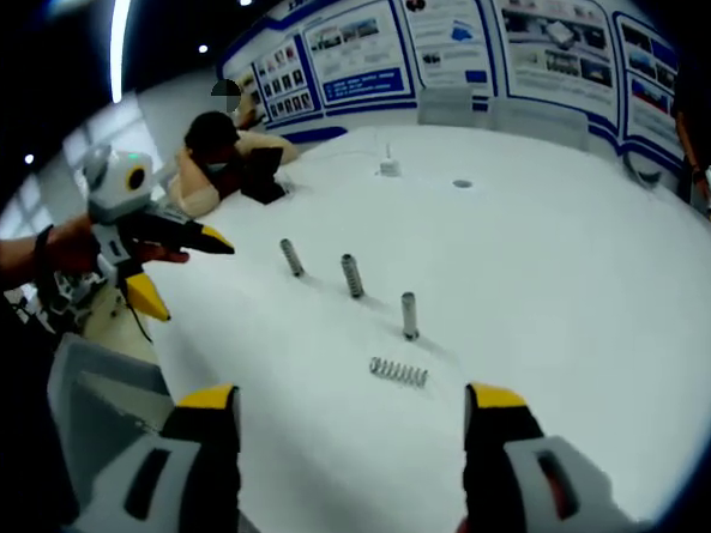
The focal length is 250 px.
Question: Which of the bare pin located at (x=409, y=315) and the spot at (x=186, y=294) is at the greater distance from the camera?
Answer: the spot at (x=186, y=294)

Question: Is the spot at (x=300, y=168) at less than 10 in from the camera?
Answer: no

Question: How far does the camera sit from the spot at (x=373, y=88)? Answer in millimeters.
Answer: 2015 mm

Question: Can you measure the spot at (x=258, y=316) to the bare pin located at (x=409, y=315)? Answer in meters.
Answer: 0.196 m

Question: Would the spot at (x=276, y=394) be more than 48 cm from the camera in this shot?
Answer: no

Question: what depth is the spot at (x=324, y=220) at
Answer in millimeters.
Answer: 452 mm

